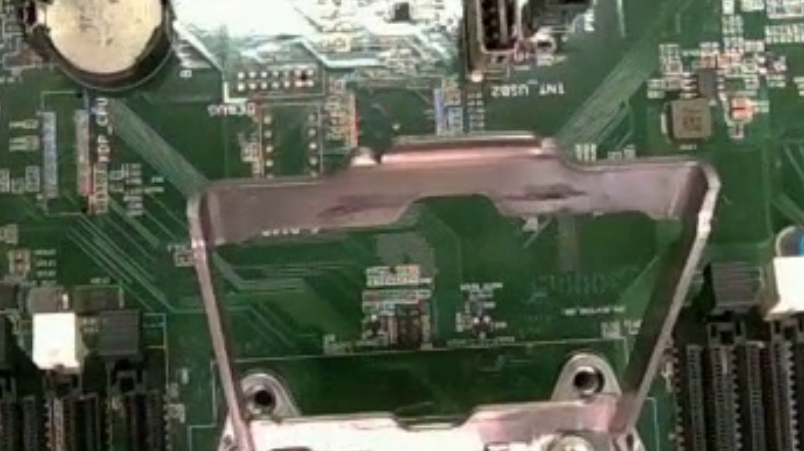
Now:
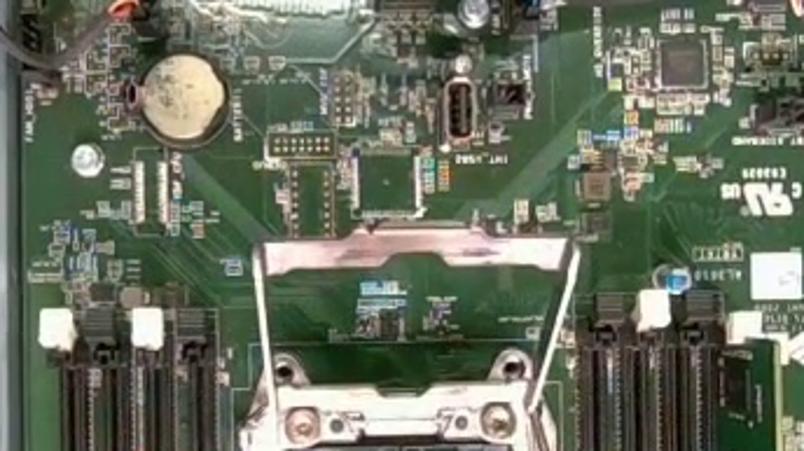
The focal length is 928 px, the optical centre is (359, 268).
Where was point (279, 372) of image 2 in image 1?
[254, 399]
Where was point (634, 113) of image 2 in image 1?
[736, 18]
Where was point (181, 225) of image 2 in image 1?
[110, 198]
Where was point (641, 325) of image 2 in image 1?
[777, 310]
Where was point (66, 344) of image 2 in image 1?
out of view
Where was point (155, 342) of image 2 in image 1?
[69, 360]
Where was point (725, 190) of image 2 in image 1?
out of view
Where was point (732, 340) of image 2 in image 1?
out of view
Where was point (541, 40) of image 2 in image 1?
out of view
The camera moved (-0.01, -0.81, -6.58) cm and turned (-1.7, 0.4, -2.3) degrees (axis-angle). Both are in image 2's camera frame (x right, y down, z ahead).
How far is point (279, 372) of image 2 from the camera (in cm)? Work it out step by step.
In image 1: (254, 399)
Lens distortion: small
With the camera's turn undone = (254, 399) rotated by (1.7, -0.4, 2.3) degrees = (243, 367)
Disparity in x = 243 - 279 = -36 px
Pixels from centre = 243 - 359 = -116 px
Depth = (focal length × move right - pixels from centre × move ahead) / disparity = (928 × (-0.01) - (-116) × (-6.58)) / (-36) = (-9.28 - 763.28) / (-36) = -772.56 / (-36) = 21.5 cm
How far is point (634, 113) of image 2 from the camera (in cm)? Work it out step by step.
In image 1: (736, 18)
Lens distortion: small
With the camera's turn undone = (736, 18) rotated by (1.7, -0.4, 2.3) degrees = (742, 4)
Disparity in y = 4 - 113 = -109 px
Pixels from centre = 4 - 268 = -264 px
Depth = (focal length × move down - pixels from centre × move ahead) / disparity = (928 × (-0.81) - (-264) × (-6.58)) / (-109) = (-751.68 - 1737.12) / (-109) = -2488.8 / (-109) = 22.8 cm
